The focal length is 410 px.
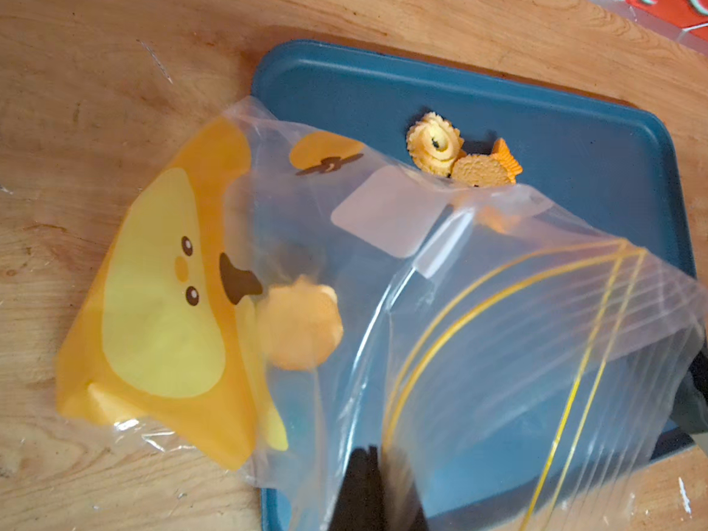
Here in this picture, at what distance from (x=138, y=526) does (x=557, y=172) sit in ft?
1.072

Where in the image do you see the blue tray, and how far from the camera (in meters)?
(581,150), 0.320 meters

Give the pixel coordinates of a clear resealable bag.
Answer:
(487,341)

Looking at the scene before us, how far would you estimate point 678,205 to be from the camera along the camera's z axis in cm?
35.3

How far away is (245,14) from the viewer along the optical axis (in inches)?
9.04

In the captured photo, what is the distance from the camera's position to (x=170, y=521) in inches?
7.71

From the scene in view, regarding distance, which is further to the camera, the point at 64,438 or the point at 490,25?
the point at 490,25

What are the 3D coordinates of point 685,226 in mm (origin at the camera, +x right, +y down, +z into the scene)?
(303, -34, 350)

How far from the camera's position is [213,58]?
0.725 feet

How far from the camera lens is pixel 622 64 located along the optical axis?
360 mm

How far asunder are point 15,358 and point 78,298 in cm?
3.0

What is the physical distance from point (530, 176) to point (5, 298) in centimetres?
30.8

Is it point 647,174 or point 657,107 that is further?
point 657,107

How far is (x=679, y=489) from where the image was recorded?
325mm

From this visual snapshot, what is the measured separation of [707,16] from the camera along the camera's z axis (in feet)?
1.374

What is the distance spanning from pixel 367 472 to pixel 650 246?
0.366m

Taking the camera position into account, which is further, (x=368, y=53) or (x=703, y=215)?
(x=703, y=215)

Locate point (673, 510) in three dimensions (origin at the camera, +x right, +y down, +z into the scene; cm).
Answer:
(25.6, 18.3, 32.0)

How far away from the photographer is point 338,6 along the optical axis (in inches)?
9.96
